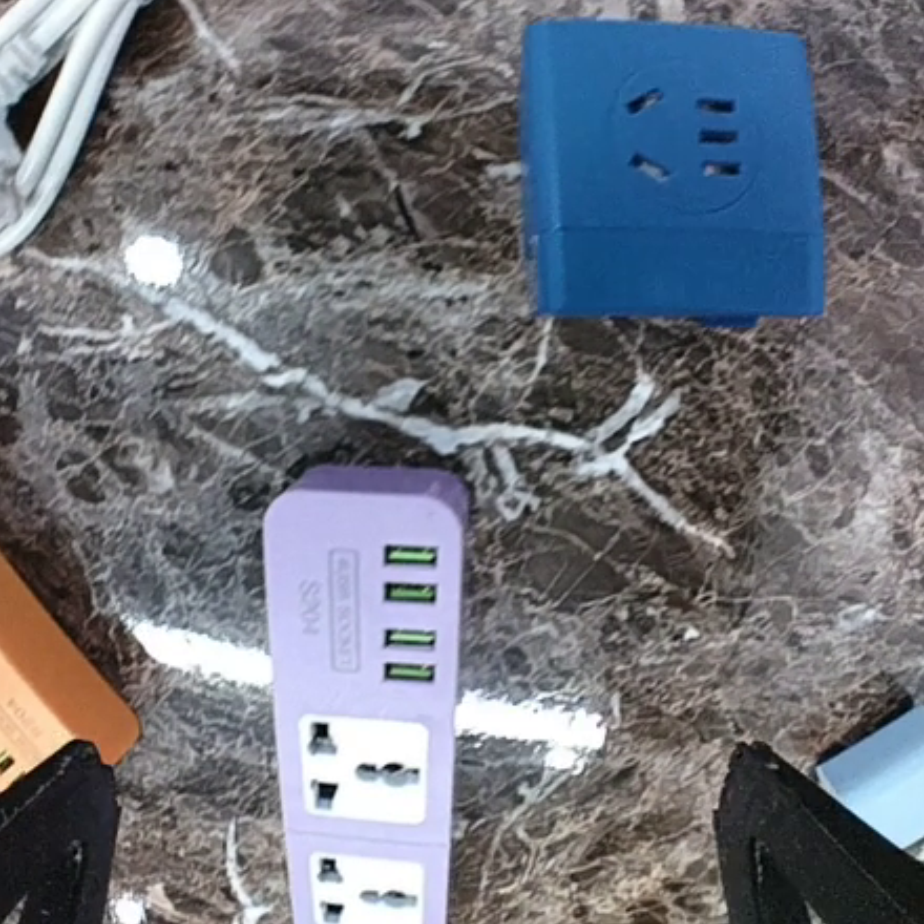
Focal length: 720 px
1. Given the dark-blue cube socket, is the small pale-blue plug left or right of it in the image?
right
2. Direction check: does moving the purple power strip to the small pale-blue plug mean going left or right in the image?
right
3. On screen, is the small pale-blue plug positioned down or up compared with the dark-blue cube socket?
down
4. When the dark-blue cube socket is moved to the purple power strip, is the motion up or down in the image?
down
